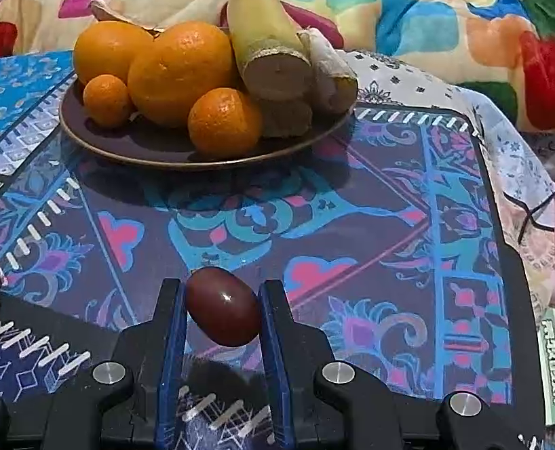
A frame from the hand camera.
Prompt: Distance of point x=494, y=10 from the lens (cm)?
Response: 56.5

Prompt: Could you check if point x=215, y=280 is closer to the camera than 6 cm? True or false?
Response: False.

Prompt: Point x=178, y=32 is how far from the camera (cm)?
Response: 20.4

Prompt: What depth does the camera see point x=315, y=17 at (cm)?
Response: 45.7

